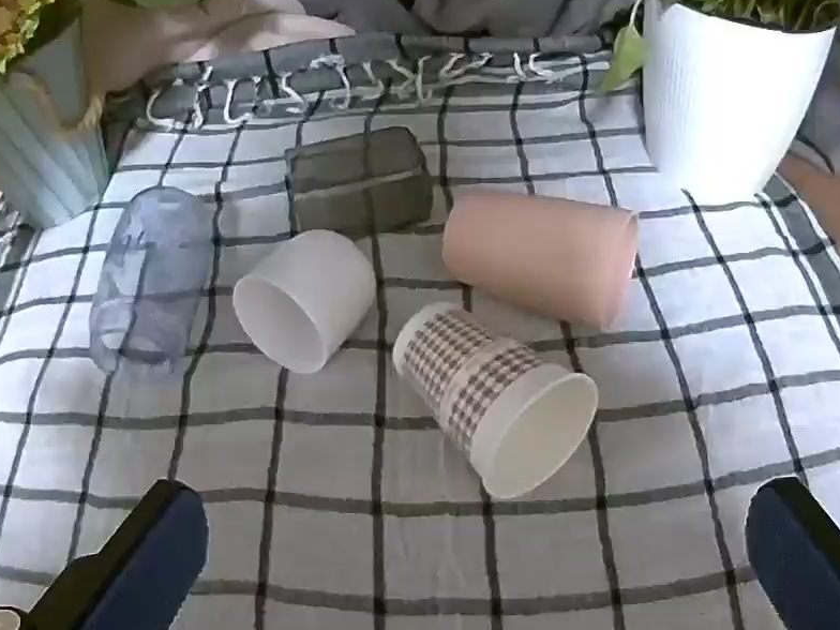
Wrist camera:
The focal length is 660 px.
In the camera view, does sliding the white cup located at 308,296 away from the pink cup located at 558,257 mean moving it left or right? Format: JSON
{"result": "left"}
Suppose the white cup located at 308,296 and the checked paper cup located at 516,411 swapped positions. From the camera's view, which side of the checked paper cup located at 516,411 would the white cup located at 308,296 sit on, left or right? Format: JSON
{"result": "right"}
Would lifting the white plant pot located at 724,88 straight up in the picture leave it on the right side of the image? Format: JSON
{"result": "yes"}
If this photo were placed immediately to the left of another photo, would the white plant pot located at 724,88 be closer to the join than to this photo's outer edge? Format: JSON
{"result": "yes"}
